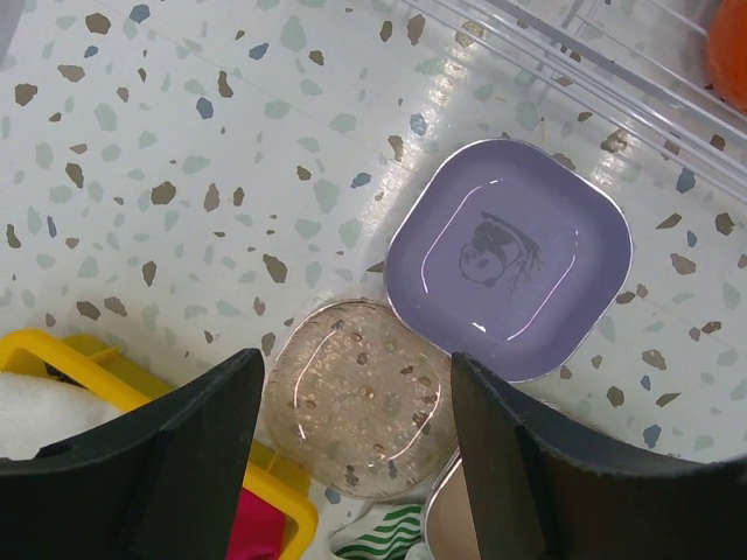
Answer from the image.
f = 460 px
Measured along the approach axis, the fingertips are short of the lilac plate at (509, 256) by 15 cm.
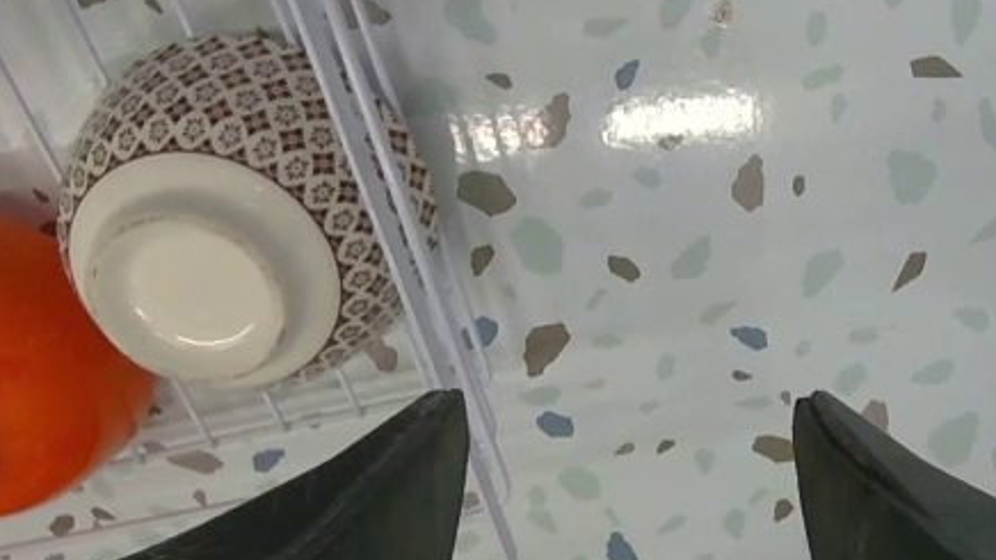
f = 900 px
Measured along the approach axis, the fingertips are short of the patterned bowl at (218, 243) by 8 cm.
